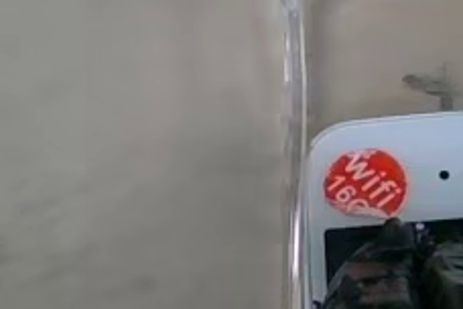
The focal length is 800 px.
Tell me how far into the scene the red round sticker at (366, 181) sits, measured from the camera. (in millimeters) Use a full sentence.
From the viewpoint of this photo, the red round sticker at (366, 181) is 106 mm away.

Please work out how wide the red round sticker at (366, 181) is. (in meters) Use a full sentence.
A grasp on the red round sticker at (366, 181) requires a jaw opening of about 0.011 m.

